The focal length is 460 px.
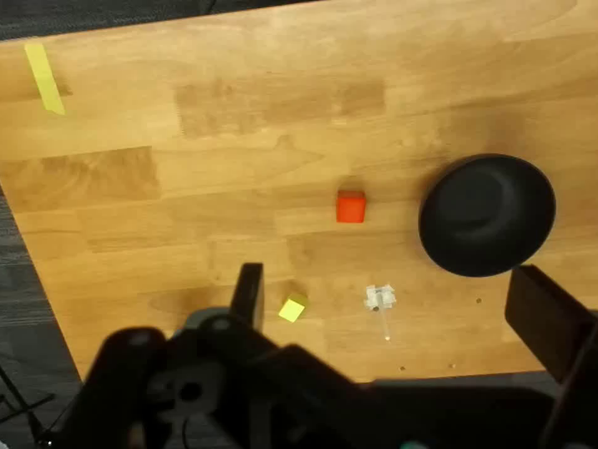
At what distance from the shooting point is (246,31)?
1.833 ft

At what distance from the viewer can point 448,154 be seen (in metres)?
0.62

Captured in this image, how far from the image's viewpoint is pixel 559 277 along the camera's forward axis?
0.69m

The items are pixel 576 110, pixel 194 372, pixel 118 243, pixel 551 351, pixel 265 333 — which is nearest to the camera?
pixel 194 372

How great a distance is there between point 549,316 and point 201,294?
64.0 centimetres

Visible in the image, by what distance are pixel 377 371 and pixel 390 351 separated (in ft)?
0.15

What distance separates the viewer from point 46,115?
61.0cm

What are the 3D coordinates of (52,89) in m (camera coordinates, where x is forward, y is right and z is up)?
(0.595, -0.320, 0.176)

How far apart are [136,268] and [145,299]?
0.191 feet

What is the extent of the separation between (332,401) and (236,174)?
572 mm

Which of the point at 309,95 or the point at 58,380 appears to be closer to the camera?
the point at 309,95

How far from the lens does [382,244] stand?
2.224 feet

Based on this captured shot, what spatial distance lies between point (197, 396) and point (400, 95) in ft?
1.76

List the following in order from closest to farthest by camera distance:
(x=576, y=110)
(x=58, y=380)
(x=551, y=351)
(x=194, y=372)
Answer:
(x=194, y=372) < (x=551, y=351) < (x=576, y=110) < (x=58, y=380)

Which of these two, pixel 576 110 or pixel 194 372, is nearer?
pixel 194 372

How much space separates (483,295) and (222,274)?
40.5 cm

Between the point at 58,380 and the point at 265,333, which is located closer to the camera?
the point at 265,333

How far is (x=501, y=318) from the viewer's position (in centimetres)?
72.3

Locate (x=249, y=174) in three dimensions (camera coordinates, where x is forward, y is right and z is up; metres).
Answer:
(0.638, -0.069, 0.069)

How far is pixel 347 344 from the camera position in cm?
75.8

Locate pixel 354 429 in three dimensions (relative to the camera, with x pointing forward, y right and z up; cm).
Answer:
(7.3, 0.9, -3.3)

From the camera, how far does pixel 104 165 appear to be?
63.8cm

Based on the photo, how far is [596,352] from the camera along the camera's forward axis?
9.8 centimetres
